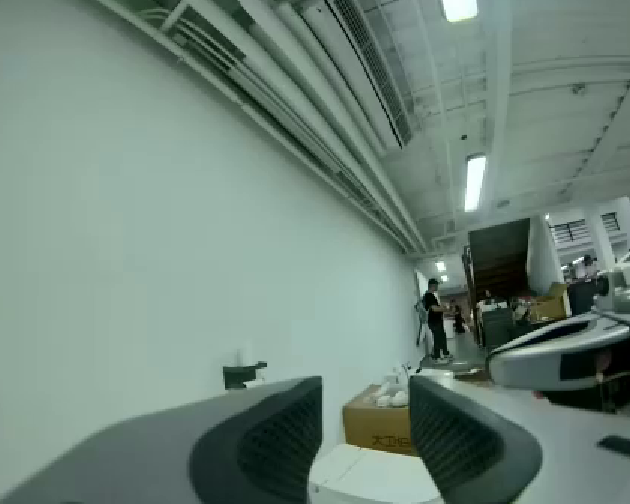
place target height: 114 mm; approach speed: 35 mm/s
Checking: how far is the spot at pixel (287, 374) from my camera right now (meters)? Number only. 1.08
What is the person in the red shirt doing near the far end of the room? The shirt is black; they're standing.
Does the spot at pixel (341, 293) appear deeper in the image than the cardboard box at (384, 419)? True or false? true
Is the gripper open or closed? It is open.
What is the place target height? The place target height is 114 mm.
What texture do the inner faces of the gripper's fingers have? They have a fine, raised grid-like texture.
